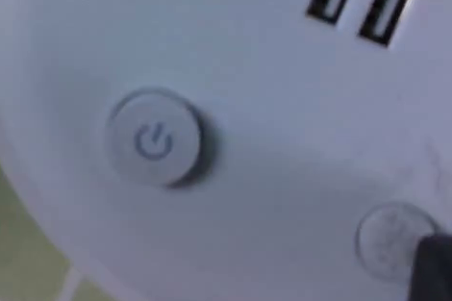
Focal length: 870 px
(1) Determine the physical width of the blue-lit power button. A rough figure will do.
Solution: 15mm
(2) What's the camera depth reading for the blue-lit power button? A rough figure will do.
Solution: 139mm
